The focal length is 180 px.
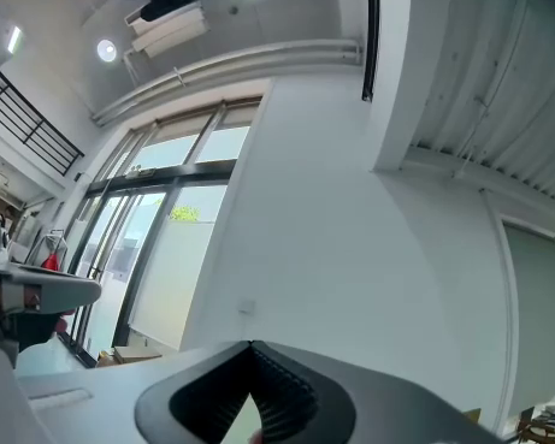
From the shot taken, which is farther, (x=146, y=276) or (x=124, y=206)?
(x=124, y=206)

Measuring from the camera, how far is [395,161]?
1.300 meters

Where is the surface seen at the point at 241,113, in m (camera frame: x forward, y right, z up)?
(2.948, -0.569, 1.892)

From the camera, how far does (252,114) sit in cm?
284.3

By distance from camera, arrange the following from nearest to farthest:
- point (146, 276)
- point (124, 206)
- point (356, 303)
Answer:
point (356, 303), point (146, 276), point (124, 206)

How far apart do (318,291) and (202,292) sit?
0.733 m

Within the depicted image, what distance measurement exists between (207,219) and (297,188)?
3.250 ft

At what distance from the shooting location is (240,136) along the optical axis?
253.2cm

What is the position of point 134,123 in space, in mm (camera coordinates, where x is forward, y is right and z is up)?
(3577, -3472, 2678)

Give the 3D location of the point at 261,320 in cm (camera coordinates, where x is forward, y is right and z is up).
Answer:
(94.8, -8.0, -56.9)

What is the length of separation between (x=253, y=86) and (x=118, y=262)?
3492 mm

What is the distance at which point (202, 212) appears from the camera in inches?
73.85

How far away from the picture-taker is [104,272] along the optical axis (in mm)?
1621

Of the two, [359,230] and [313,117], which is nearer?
[359,230]

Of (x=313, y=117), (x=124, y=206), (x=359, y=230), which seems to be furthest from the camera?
(x=124, y=206)

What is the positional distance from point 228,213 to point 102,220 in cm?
245.4

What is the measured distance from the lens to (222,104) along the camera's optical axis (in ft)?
10.263

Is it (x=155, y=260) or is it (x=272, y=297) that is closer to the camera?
(x=272, y=297)

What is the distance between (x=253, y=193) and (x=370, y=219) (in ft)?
2.866

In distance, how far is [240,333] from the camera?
91.6 cm

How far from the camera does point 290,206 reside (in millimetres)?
1329

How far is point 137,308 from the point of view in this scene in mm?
1372

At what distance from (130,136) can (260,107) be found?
3881 mm
